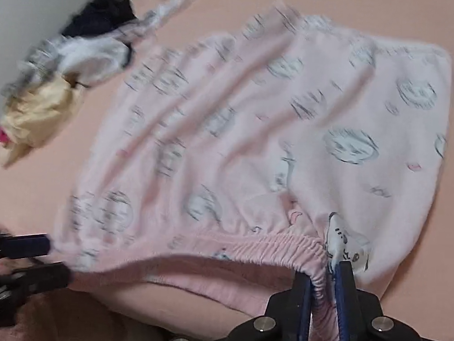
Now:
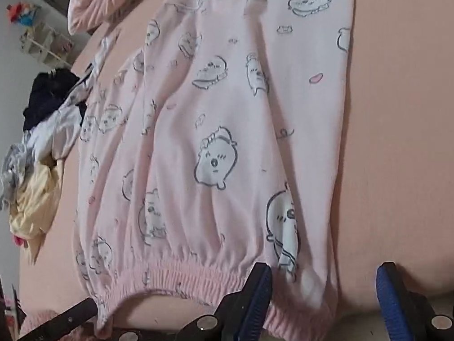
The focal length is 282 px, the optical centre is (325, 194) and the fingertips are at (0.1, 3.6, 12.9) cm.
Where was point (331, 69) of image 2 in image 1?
[428, 166]
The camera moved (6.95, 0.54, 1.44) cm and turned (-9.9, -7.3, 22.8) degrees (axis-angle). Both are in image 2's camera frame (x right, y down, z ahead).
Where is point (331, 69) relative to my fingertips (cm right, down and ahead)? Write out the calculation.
In image 1: (428, 166)
Lens distortion: small
With the camera's turn undone = (428, 166) rotated by (9.9, 7.3, -22.8) degrees = (445, 64)
Disparity in x = 445 - 331 = 114 px
Pixels from centre = 445 - 325 = 120 px
Depth = (focal length * move right - pixels from centre * move ahead) / disparity = (282 * 6.95 - 120 * 1.44) / 114 = (1959.9 - 172.8) / 114 = 1787.1 / 114 = 15.7 cm
Right of the camera ~ 0.3 cm
Down from the camera ~ -7.5 cm
From the fingertips = (right, down, depth) - fingertips = (0.3, -7.5, 15.7) - (0.1, 3.6, 12.9) = (0.2, -11.1, 2.8) cm
Is that point where the fingertips would close? no
